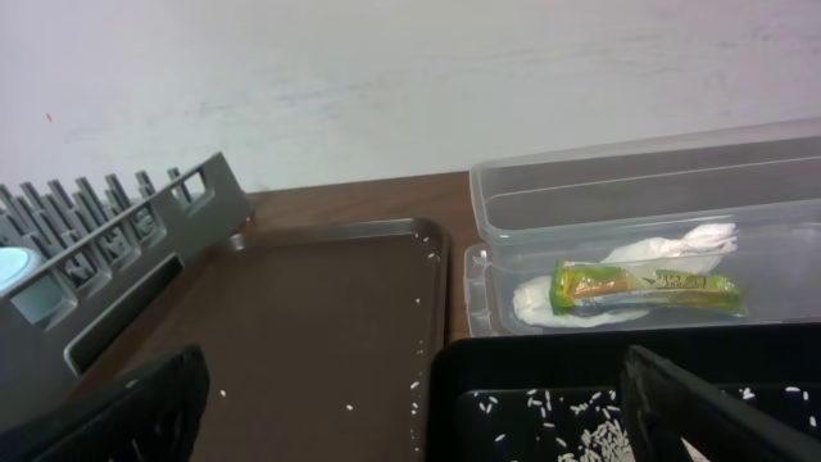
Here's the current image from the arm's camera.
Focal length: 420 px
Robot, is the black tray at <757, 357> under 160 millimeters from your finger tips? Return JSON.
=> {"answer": false}
